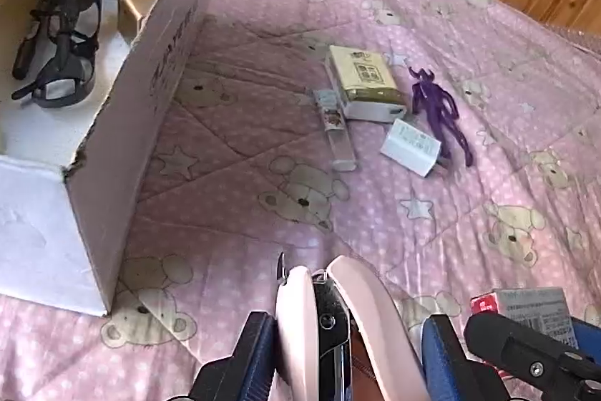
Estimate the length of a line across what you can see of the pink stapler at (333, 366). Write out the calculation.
Physical size ≈ 3.7 cm
Endpoints: (277, 368), (419, 363)
Size in pixels = sqrt((419 - 277)^2 + (368 - 363)^2) = 142 px
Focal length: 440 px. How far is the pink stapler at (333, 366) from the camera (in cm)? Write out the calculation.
Depth = focal length * physical size / size in pixels = 440 * 3.7 / 142 = 11.5 cm
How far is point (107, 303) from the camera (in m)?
0.198
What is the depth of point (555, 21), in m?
0.687
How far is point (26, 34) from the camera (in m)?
0.289
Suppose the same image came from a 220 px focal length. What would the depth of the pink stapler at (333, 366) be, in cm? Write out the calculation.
Depth = focal length * physical size / size in pixels = 220 * 3.7 / 142 = 5.7 cm
